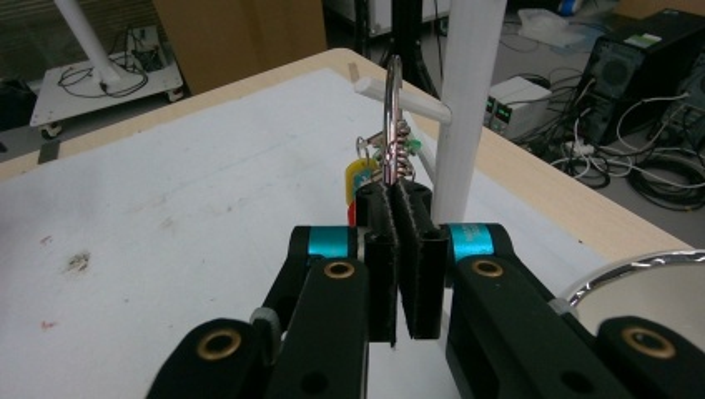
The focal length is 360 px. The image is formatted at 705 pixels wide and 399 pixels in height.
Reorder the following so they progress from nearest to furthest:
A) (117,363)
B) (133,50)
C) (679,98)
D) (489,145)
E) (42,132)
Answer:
(117,363) → (489,145) → (679,98) → (42,132) → (133,50)

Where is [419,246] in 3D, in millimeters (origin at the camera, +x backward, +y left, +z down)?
(-79, -15, 10)

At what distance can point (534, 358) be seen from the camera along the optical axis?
0.159 feet

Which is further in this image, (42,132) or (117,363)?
(42,132)

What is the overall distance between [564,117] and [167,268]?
1.551m

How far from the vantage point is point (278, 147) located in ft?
1.275

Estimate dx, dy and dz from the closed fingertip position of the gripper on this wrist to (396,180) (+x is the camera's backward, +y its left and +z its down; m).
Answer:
(-0.022, -0.008, -0.013)

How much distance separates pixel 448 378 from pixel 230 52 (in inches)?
73.44

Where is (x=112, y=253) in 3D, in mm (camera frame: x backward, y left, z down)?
(-301, 201, 46)

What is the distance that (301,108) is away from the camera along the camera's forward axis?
0.443 meters

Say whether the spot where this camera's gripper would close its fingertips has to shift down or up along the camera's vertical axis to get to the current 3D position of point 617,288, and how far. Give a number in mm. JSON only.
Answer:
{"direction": "down", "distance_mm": 30}

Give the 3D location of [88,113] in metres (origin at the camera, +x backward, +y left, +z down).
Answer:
(-1.780, 1.305, -0.423)

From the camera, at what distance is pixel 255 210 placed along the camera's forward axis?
0.323m

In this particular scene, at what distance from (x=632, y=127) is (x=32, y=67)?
9.639 ft

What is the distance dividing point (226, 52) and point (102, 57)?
2.087ft

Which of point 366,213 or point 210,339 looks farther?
point 366,213

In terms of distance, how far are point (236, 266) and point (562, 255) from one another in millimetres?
243

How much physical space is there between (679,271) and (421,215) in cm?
12.0

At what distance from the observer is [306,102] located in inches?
17.83

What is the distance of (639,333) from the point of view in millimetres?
54

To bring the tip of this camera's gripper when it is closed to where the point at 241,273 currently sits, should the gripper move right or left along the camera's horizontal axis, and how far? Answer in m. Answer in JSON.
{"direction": "left", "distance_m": 0.093}

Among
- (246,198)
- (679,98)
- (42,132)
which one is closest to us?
(246,198)

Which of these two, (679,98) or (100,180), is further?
(679,98)

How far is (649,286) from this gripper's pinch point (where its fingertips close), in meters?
0.119

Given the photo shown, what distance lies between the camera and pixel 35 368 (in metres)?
0.236

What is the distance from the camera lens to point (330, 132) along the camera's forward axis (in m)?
0.399

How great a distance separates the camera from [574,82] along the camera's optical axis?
172.2 centimetres
